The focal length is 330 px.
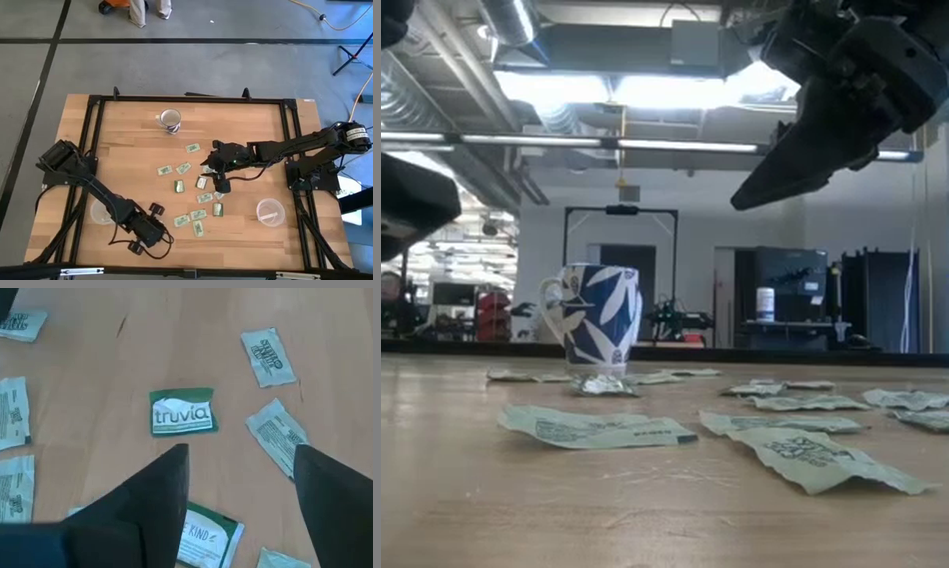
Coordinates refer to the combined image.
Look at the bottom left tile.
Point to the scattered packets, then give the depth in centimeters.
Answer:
(182, 412), 25.8 centimeters

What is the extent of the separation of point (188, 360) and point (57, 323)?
0.130 m

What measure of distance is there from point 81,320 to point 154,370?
0.092m

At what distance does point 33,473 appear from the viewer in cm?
24.2

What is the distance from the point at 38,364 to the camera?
28.6cm

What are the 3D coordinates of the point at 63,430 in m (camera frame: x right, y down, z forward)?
(-0.094, 0.002, 0.258)

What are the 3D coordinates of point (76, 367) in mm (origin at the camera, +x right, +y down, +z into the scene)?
(-94, -52, 284)

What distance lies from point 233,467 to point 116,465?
3.37 inches

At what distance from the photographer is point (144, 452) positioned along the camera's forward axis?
24.8cm

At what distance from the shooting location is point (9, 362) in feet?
0.946

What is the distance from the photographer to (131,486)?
75 millimetres

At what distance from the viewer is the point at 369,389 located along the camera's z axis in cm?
26.7

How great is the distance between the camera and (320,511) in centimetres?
8.6

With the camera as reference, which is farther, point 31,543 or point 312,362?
point 312,362

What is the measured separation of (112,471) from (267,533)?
11.7 cm

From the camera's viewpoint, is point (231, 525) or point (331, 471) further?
point (231, 525)

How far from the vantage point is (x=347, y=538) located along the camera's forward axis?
72mm

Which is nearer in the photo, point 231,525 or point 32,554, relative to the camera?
point 32,554
